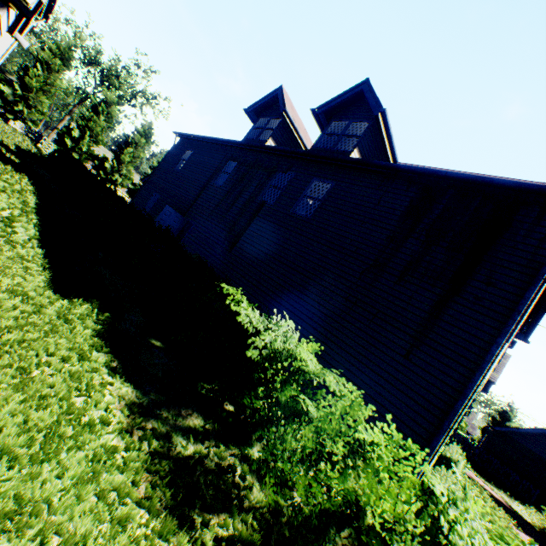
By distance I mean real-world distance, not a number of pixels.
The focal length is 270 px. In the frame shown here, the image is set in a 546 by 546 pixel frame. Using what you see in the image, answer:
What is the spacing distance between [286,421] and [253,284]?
21.8ft

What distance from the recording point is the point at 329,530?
2.88 metres

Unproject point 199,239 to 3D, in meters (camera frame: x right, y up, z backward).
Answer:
(-3.37, 1.54, -12.48)

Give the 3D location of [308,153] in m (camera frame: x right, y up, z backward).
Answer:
(1.35, 4.53, -10.40)

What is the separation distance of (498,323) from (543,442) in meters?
28.5

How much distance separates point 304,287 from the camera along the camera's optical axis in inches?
331

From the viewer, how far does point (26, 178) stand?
27.2ft

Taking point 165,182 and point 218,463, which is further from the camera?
point 165,182

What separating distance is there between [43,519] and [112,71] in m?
58.1

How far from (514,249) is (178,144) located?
19052mm

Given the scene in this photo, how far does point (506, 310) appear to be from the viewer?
5617mm

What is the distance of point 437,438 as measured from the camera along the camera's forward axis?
523 cm

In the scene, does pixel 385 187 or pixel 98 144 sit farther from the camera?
pixel 98 144

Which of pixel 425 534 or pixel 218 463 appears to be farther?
pixel 218 463

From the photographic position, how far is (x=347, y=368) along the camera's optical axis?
266 inches

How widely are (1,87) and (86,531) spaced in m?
47.3

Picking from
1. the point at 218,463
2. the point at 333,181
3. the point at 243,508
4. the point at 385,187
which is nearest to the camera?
the point at 243,508

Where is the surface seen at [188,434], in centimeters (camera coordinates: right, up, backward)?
(-91, -175, -296)

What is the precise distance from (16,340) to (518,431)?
34.4m

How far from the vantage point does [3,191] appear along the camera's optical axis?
5668 mm

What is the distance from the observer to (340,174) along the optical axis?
379 inches

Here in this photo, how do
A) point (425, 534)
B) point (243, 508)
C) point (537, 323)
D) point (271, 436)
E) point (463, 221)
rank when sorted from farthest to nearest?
point (537, 323), point (463, 221), point (271, 436), point (243, 508), point (425, 534)

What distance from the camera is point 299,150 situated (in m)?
10.7
